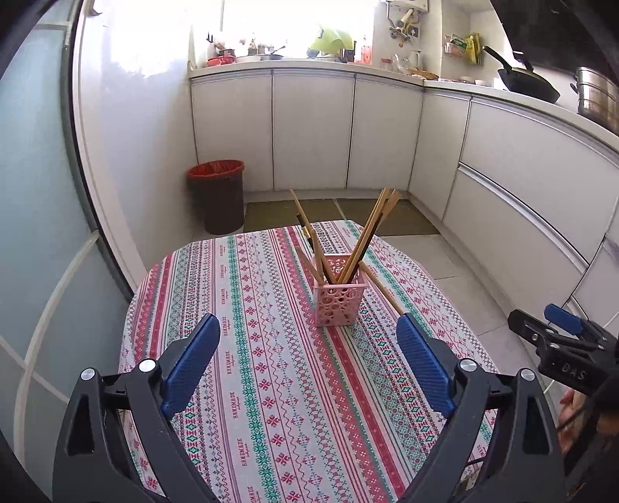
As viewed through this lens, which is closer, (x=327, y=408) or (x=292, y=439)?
(x=292, y=439)

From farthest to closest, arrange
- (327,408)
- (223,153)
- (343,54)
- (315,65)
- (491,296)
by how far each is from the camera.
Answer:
(343,54) → (223,153) → (315,65) → (491,296) → (327,408)

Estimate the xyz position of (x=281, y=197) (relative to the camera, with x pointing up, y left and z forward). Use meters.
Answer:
(0.308, 0.154, 1.300)

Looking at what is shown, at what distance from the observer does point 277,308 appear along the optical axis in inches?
16.40

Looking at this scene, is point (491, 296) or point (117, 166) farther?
point (491, 296)

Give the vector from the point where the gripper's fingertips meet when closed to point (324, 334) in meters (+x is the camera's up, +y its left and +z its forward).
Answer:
(-0.098, -0.025, 0.248)

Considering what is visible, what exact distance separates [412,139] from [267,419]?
139.6 cm

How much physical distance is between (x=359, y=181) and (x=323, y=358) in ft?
3.75

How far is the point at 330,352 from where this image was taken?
350mm

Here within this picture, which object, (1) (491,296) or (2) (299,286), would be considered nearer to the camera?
(2) (299,286)

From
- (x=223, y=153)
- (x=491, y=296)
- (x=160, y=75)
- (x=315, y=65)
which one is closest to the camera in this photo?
(x=160, y=75)

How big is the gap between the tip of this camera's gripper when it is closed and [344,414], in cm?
23.3

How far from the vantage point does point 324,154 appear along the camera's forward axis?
117.1 cm

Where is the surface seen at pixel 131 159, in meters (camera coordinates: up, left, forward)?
(0.255, 0.481, 0.476)

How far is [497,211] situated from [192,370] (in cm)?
99.6

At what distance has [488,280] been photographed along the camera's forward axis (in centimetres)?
78.3

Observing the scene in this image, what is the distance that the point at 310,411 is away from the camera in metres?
0.27

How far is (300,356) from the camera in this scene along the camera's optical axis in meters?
0.34

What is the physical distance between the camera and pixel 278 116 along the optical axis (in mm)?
1010

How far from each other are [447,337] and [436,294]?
110mm

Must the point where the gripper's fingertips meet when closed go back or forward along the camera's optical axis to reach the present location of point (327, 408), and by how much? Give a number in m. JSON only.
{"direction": "forward", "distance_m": 0.144}

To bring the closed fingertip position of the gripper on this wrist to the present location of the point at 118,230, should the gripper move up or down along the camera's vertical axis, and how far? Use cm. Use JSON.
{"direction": "up", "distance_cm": 7.7}

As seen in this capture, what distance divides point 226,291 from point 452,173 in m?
1.05

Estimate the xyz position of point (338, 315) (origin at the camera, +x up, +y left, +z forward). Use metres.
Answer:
(-0.099, -0.047, 0.372)

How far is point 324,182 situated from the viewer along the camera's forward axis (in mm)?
1272

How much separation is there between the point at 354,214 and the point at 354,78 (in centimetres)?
72.3

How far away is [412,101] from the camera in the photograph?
1.01m
